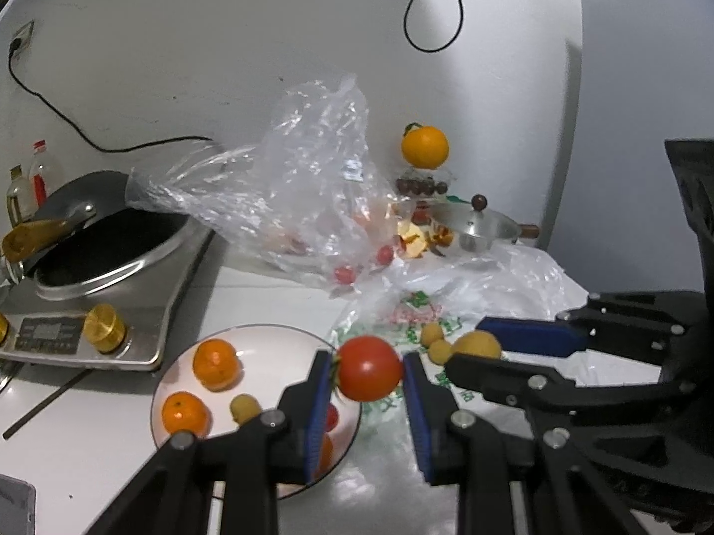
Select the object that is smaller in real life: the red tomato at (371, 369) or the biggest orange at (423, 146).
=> the red tomato
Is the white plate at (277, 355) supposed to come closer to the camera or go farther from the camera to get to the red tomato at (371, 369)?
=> closer
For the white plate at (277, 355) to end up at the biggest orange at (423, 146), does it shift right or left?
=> right
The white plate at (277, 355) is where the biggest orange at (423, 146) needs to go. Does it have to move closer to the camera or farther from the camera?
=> closer
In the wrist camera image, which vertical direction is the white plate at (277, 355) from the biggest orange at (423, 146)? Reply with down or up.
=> down
